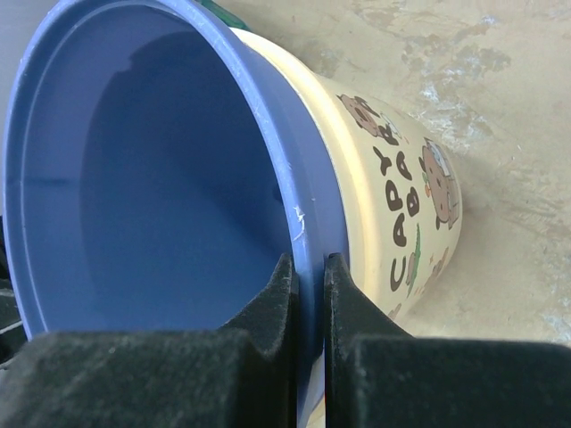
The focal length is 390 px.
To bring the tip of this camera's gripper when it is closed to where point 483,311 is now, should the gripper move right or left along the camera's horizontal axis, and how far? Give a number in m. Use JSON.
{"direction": "right", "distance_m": 0.189}

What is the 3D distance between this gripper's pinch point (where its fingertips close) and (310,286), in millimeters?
43

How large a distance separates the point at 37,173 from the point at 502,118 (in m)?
0.422

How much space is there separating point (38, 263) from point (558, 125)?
465 millimetres

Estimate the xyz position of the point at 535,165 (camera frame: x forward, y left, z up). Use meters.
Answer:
(0.373, -0.254, 0.049)

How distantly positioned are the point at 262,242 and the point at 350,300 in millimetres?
208

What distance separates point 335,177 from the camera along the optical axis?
5.95 inches

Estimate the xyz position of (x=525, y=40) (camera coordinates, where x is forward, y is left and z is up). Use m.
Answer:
(0.401, -0.261, 0.189)

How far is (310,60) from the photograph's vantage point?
0.548 m

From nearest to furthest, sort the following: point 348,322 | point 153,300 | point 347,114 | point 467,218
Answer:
1. point 348,322
2. point 347,114
3. point 153,300
4. point 467,218

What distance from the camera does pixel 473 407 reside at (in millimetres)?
29

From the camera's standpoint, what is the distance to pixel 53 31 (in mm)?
204

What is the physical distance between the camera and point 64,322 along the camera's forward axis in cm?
26.6

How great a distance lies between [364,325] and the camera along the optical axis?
8.0 cm

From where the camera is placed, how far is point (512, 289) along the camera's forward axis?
36.3 cm

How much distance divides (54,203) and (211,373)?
27.8cm

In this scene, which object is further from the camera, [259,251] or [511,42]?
[511,42]

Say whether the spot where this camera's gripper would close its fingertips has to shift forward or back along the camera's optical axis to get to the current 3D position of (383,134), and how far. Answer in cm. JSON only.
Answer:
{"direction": "forward", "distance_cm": 5.1}

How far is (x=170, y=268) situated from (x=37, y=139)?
117mm

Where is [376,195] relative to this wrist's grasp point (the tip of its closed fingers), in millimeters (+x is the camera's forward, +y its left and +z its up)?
(19, -30, 26)

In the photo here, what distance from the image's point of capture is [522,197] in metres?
0.374

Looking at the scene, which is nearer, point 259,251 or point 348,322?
point 348,322

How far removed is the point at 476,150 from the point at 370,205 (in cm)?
30.5

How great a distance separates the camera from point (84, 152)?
266 millimetres

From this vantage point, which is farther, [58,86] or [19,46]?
[19,46]

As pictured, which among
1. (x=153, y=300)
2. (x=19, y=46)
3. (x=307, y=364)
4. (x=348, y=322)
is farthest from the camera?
(x=19, y=46)

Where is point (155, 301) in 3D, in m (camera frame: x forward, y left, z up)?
(0.282, 0.092, -0.063)
